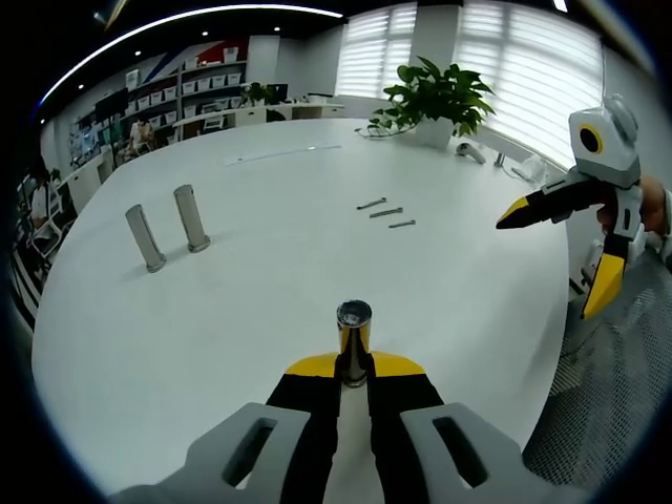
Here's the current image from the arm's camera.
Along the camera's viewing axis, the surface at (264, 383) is 4 inches out.
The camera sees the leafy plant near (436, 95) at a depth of 22 inches.
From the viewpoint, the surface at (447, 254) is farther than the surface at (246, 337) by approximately 4 inches.
